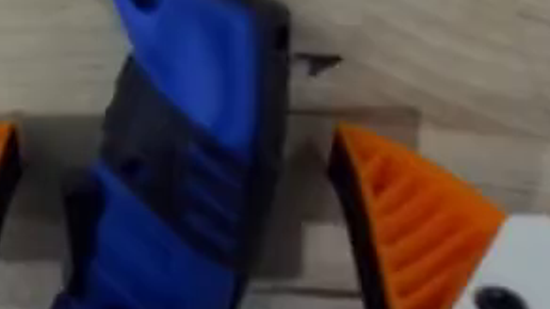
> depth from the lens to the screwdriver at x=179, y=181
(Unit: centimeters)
16.5
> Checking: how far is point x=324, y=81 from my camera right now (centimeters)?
20.2
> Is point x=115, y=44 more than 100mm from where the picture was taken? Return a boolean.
true
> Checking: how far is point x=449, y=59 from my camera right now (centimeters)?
20.5
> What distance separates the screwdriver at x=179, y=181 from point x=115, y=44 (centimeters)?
4.8
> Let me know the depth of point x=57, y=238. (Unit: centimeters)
20.5
